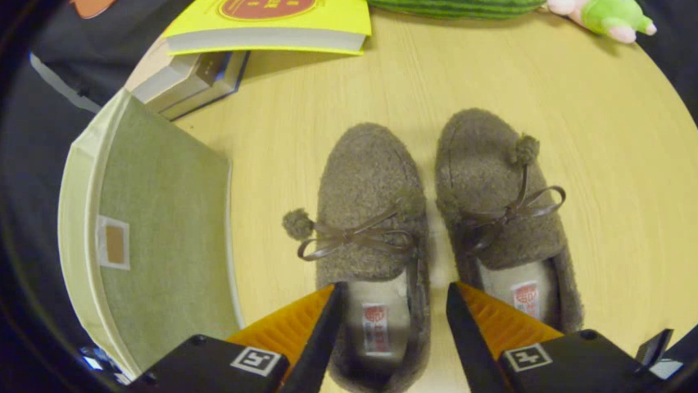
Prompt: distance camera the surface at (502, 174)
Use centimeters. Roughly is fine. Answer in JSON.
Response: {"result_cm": 16}

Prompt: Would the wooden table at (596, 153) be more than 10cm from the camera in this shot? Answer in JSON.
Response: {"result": true}

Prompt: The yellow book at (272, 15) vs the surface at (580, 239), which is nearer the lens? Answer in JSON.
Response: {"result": "surface at (580, 239)"}

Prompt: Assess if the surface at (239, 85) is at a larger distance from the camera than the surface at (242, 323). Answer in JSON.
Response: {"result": true}

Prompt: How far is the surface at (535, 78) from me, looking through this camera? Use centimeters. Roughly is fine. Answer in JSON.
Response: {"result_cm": 23}

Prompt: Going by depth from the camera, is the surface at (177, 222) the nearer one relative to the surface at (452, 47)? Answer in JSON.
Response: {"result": true}

